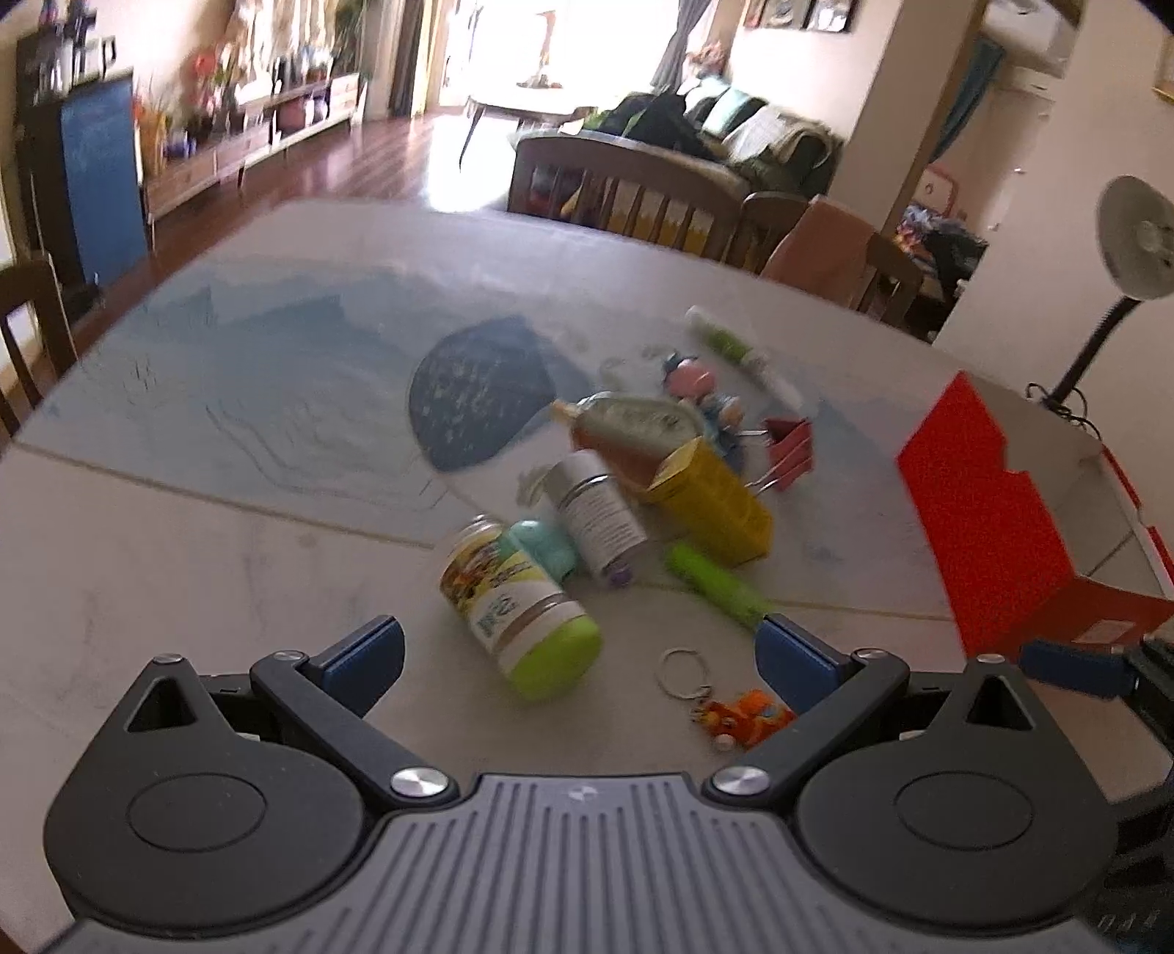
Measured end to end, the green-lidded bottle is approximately 3.1 inches.
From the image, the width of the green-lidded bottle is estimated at 1.6 inches.
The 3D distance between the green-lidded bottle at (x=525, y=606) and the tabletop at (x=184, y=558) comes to 7.4 inches.
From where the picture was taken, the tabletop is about 9.3 inches away.
